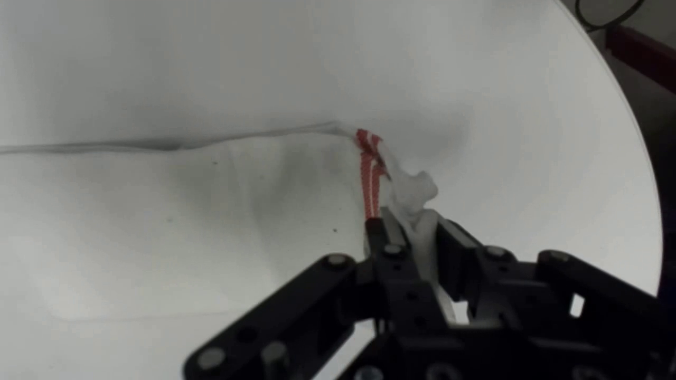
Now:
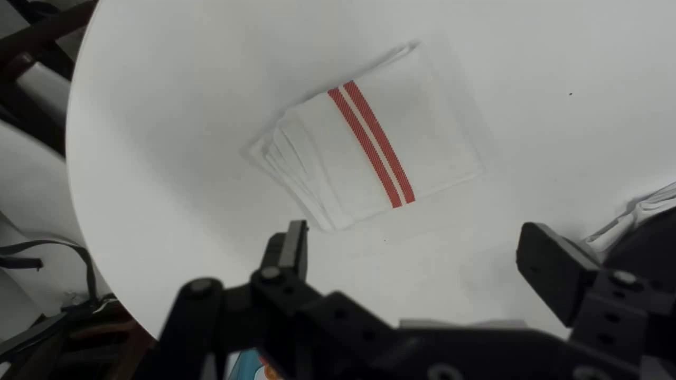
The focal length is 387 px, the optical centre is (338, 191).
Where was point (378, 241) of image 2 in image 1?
[30, 360]
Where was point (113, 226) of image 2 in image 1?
out of view
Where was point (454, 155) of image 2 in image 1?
[142, 286]
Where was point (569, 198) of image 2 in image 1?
hidden
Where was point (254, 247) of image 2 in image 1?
out of view
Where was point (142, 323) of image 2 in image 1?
out of view
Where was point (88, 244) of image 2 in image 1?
out of view
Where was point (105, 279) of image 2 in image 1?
out of view
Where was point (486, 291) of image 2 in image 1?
out of view
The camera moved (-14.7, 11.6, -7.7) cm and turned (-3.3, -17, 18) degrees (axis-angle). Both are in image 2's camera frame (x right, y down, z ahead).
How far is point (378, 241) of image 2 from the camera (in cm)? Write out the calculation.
In image 1: (30, 360)
Lens distortion: small
Corrected for the turn = (30, 360) rotated by (3.3, 17, -18) degrees = (238, 369)
Shift in x = 238 - 378 = -140 px
Pixels from centre = 238 - 338 = -100 px
Depth = (focal length * move right - pixels from centre * move ahead) / shift = (387 * (-14.7) - (-100) * (-7.7)) / (-140) = (-5688.9 - 770) / (-140) = -6458.9 / (-140) = 46.1 cm
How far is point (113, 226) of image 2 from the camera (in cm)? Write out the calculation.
In image 1: out of view, so can't triangulate
Depth by eye: about 45.3 cm
